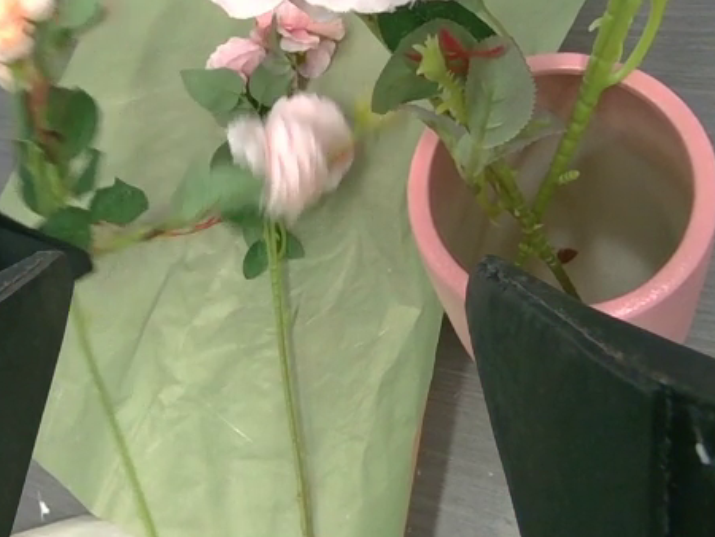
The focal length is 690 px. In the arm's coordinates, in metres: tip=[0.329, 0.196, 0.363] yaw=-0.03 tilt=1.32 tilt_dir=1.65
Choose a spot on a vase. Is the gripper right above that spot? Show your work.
Vase: at (647, 193)
Where the gripper would land: (479, 417)
Offset right in the image: about 0.093 m
Offset up in the image: about 0.047 m
Image right, in the arm's axes = (cos(yaw), sin(yaw)) = (cos(-0.03), sin(-0.03)) = (1.000, -0.030)
Image up, in the arm's axes = (-sin(yaw), cos(yaw)) = (0.030, 1.000)
Move = offset right * image right + offset up * image up = 0.093 * (1.000, -0.030) + 0.047 * (0.030, 1.000) = (0.094, 0.044) m
Target = tip + move = (0.329, 0.196) + (0.094, 0.044) = (0.423, 0.240) m
Length of the move = sqrt(0.094^2 + 0.044^2) = 0.104 m
Lined up (within 0.02 m)? 0.104 >= 0.02, so no
